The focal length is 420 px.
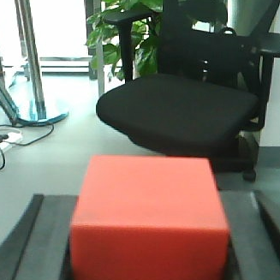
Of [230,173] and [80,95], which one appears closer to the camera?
[230,173]

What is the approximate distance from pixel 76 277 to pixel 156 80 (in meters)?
1.587

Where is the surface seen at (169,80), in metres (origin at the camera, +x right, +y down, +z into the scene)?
(0.115, -0.233, 1.648)

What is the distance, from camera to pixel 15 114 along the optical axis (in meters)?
2.302

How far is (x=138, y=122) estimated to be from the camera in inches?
53.39

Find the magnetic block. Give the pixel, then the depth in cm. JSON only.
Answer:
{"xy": [150, 236], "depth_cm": 8.6}

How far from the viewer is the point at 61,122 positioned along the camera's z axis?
2366mm

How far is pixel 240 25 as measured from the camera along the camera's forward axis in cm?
157.7

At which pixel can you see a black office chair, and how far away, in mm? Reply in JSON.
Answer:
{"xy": [189, 98], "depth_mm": 1496}

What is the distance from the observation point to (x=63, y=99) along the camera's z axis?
258.0cm

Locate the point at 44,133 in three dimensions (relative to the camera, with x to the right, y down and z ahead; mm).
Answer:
(-508, -38, 2272)

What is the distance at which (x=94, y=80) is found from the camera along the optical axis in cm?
292.4

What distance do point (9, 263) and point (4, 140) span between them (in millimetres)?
2195

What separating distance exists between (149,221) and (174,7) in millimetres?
1665

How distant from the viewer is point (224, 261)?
4.25 inches

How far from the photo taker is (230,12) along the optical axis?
1585mm

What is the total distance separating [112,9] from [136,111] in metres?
0.896

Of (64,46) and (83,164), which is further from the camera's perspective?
(64,46)

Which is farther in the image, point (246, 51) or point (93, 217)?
point (246, 51)
